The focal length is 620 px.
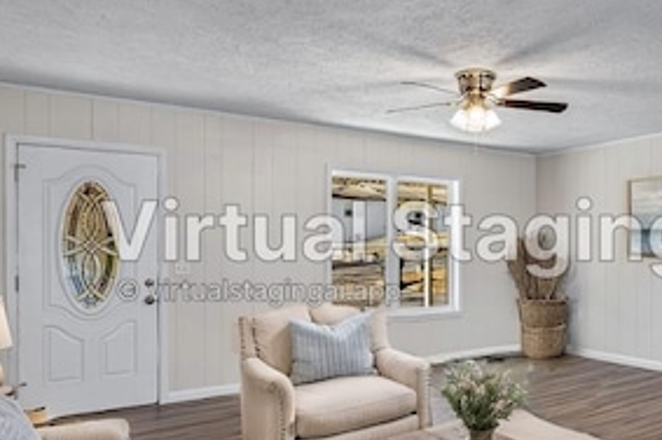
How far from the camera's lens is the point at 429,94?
444 centimetres

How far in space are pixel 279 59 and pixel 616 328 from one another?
4.34 metres

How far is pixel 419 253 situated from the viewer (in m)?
6.38

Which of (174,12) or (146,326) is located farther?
(146,326)

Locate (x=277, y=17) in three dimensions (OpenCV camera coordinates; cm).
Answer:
(-21, -95, 310)

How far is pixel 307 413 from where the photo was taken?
3318 millimetres

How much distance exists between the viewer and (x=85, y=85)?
15.5ft

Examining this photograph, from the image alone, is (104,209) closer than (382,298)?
Yes

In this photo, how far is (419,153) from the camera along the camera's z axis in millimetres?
6271

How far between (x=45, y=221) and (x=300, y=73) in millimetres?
2173

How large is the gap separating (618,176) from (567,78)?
8.44ft

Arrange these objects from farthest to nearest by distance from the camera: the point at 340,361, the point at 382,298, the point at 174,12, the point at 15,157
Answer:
the point at 382,298 → the point at 15,157 → the point at 340,361 → the point at 174,12

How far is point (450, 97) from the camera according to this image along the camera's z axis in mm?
4436

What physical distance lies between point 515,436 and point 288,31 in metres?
2.80

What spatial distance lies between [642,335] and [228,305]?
12.7ft

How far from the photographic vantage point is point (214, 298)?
536 cm

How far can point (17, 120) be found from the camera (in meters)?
4.85

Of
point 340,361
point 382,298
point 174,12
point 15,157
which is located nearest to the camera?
point 174,12

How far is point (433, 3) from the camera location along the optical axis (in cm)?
276

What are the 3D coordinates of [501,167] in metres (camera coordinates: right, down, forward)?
(1.95, -0.59, 6.71)

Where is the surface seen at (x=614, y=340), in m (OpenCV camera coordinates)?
(2.95, 1.25, 5.89)

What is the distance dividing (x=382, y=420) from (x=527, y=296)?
3574 millimetres

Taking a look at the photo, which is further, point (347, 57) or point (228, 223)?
point (228, 223)
